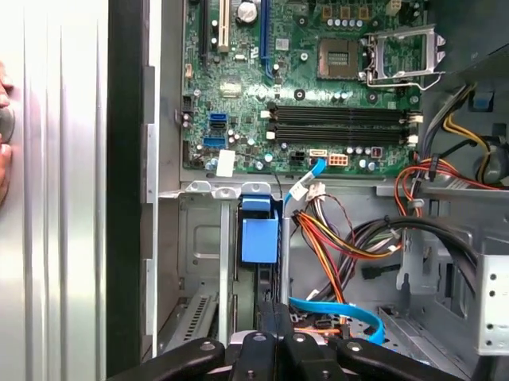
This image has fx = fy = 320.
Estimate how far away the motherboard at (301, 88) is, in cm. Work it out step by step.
Actual size ≈ 24.4 cm
Opposite edges: (183, 88), (417, 88)
Size in pixels = 417 − 183 = 234 px
Depth = focal length × actual size ÷ size in pixels = 320 × 24.4 ÷ 234 = 33.4 cm
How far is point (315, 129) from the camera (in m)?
0.322
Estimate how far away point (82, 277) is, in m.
0.351
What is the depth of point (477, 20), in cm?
25.7
